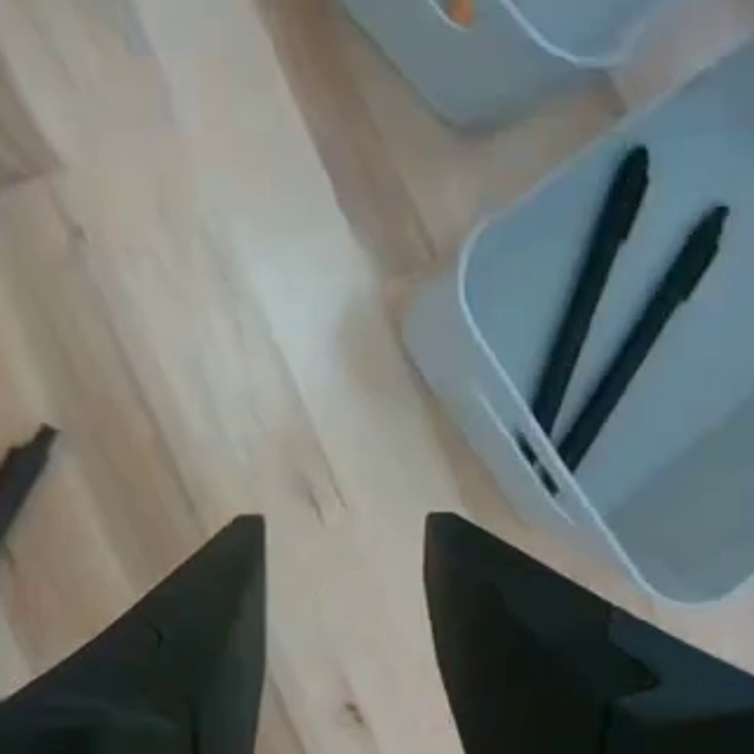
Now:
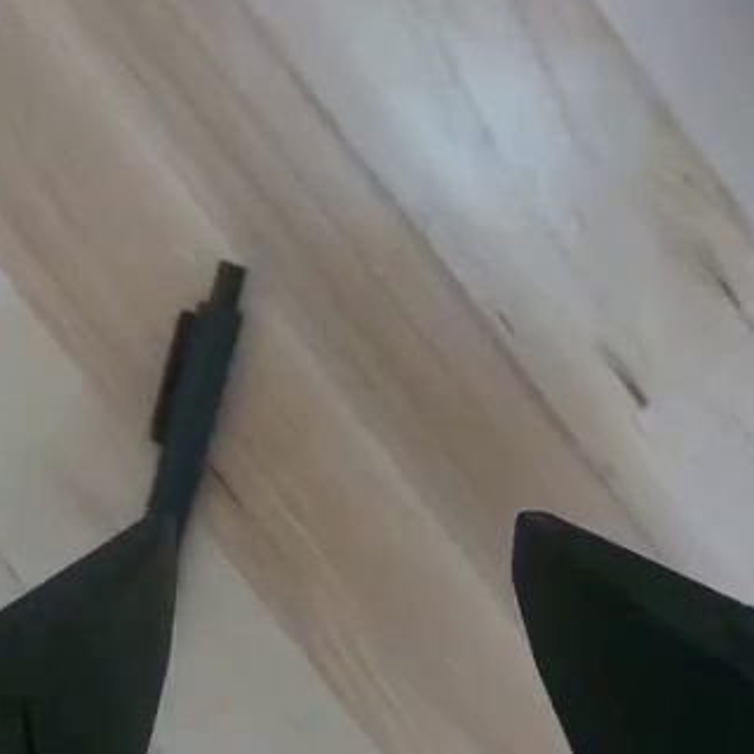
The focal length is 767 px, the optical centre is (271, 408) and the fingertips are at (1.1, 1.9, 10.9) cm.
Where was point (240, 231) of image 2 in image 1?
[59, 407]
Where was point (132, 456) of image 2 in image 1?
out of view
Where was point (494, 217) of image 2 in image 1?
[203, 435]
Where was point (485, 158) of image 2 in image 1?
[204, 403]
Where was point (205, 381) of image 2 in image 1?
[15, 491]
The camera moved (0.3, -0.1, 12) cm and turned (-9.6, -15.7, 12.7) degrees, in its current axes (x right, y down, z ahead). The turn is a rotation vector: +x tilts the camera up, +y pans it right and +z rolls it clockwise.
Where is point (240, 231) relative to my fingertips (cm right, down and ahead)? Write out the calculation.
Same point in image 1: (59, 407)
Lens distortion: small
Corrected for the turn = (59, 407) rotated by (9.6, 15.7, -12.7) degrees = (263, 303)
Parallax in y = 303 − 231 = 72 px
Pixels from centre = 303 − 408 = -105 px
Depth = (focal length × move down − pixels from centre × move ahead) / parallax = (767 × (-0.1) − (-105) × 12) / 72 = (-76.7 − (-1260)) / 72 = 1183.3 / 72 = 16.4 cm
Right of the camera = (x − centre x) × depth / focal length = (240 − 271) × 16.4 / 767 = -0.7 cm
Down from the camera = (y − centre y) × depth / focal length = (231 − 408) × 16.4 / 767 = -3.8 cm
Offset = (right, down, depth) − fingertips = (-0.7, -3.8, 16.4) − (1.1, 1.9, 10.9) = (-1.8, -5.7, 5.5) cm
Between the fingers? no
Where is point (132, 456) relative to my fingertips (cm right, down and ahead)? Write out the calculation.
Same point in image 1: out of view, so can't triangulate
Estimated depth ≈ 17.1 cm
Right of the camera = (x − centre x) × depth / focal length = (132 − 271) × 17.1 / 767 = -3.1 cm
Down from the camera = (y − centre y) × depth / focal length = (456 − 408) × 17.1 / 767 = 1.1 cm
Offset = (right, down, depth) − fingertips = (-3.1, 1.1, 17.1) − (1.1, 1.9, 10.9) = (-4.2, -0.8, 6.2) cm
Between the fingers? no
